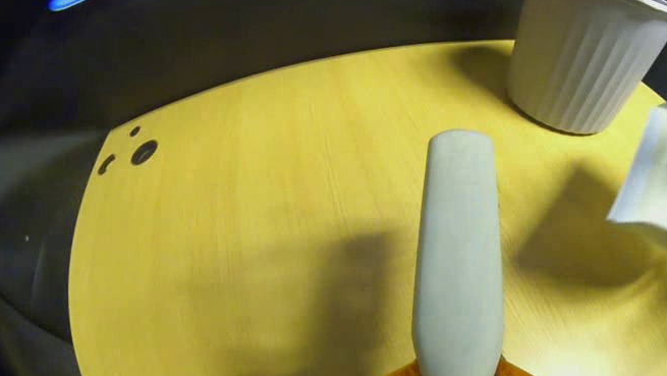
<question>Of the spot at <270, 339> and the yellow tabletop @ <230, 251>, is the latter farther from the camera?
1. No
2. Yes</question>
<answer>2</answer>
<question>Of the spot at <360, 336> and the spot at <296, 59>, is the latter farther from the camera?
1. No
2. Yes</question>
<answer>2</answer>
<question>Of the spot at <354, 211> and the spot at <362, 285>, is the latter farther from the camera?
1. No
2. Yes</question>
<answer>1</answer>
